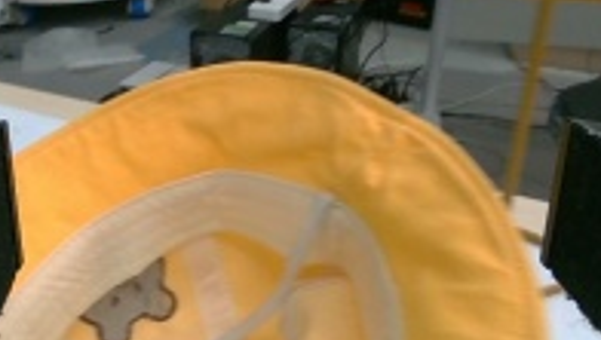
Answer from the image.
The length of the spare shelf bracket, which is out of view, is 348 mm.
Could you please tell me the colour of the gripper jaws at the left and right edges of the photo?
Black
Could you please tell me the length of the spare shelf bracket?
348 mm
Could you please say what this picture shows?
A yellow fabric hat with a paler inner band lies between two dark gripper jaws, with a cluttered room containing black boxes and cables behind it.
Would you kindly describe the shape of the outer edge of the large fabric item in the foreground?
Its outer edge is a broad, rounded curve.
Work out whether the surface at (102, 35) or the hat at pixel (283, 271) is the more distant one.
The surface at (102, 35)
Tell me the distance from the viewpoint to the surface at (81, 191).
10.7 inches
